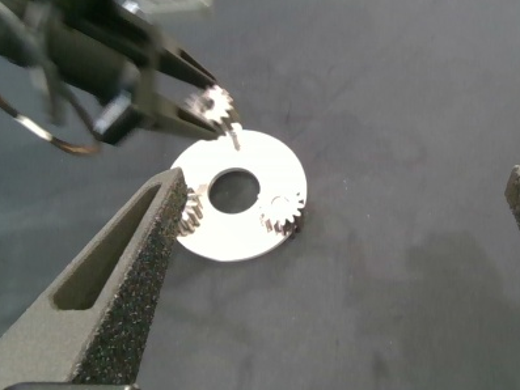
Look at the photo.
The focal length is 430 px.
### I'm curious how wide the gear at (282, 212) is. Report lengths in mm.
38

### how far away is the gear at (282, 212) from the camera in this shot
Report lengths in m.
0.38

